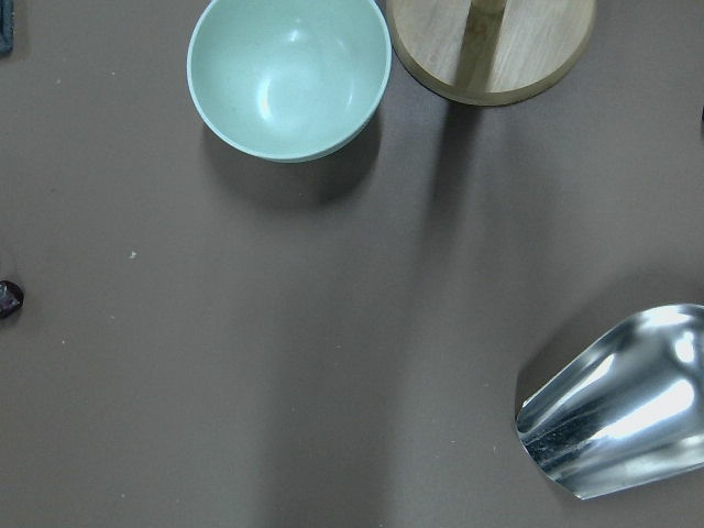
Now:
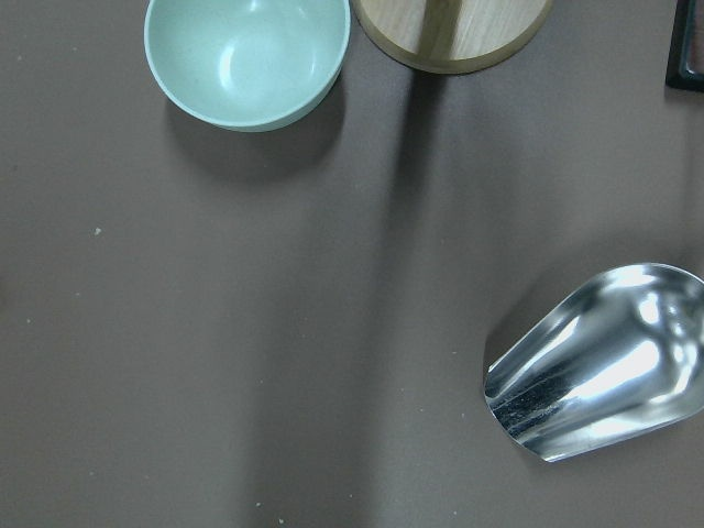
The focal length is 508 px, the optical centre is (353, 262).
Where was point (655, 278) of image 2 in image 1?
[690, 317]
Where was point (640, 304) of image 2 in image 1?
[676, 342]
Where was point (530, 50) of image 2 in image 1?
[567, 83]
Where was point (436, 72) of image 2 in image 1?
[472, 103]
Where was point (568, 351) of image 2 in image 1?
[602, 388]
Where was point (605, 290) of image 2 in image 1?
[641, 329]
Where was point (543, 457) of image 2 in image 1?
[576, 493]
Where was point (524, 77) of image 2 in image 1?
[560, 111]
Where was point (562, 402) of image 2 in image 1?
[595, 439]
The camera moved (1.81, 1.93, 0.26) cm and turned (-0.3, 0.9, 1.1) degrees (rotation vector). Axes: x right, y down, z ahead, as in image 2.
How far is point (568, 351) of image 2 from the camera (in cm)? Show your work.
Match in image 1: (602, 388)
Lens distortion: small
Without the rotation = (602, 388) rotated by (0.3, -0.9, -1.1) degrees = (594, 380)
Parallax in y = 380 − 351 = 29 px
Pixels from centre = 380 − 262 = 118 px
Depth = (focal length × move down − pixels from centre × move ahead) ÷ parallax = (508 × 1.93 − 118 × 0.26) ÷ 29 = (980.44 − 30.68) ÷ 29 = 949.76 ÷ 29 = 32.8 cm
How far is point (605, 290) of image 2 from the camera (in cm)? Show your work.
Match in image 1: (641, 329)
Lens distortion: small
Without the rotation = (641, 329) rotated by (0.3, -0.9, -1.1) degrees = (632, 320)
Parallax in y = 320 − 290 = 30 px
Pixels from centre = 320 − 262 = 58 px
Depth = (focal length × move down − pixels from centre × move ahead) ÷ parallax = (508 × 1.93 − 58 × 0.26) ÷ 30 = (980.44 − 15.08) ÷ 30 = 965.36 ÷ 30 = 32.2 cm
